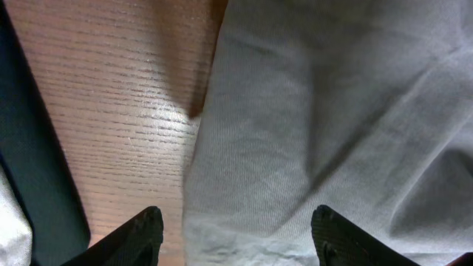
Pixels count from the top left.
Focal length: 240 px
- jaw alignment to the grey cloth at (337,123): 6 centimeters to the right, then 2 centimeters up.
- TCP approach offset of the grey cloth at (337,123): 6 centimeters.
